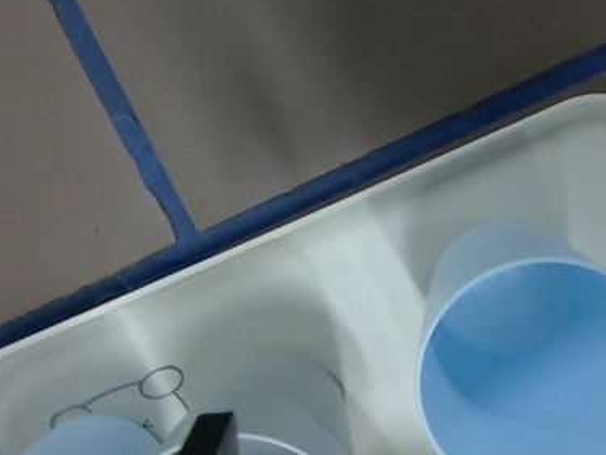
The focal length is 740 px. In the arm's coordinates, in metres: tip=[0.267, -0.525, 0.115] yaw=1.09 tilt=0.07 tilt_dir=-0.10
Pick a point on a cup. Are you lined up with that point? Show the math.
Cup: pixel (545, 364)
Going straight down, the gripper lands at: (417, 262)
Offset right in the image ≈ 0.044 m
Offset up in the image ≈ -0.030 m
Image right, in the arm's axes = (cos(yaw), sin(yaw)) = (cos(1.09), sin(1.09)) = (0.462, 0.887)
Image up, in the arm's axes = (-sin(yaw), cos(yaw)) = (-0.887, 0.462)
Move = offset right × image right + offset up × image up = 0.044 × (0.462, 0.887) + (-0.030) × (-0.887, 0.462) = (0.047, 0.025) m
Target = tip + move = (0.267, -0.525) + (0.047, 0.025) = (0.314, -0.500) m
Distance to move = √(0.047² + 0.025²) = 0.053 m
Lined up (within 0.02 m)? 0.053 ≥ 0.02, so no
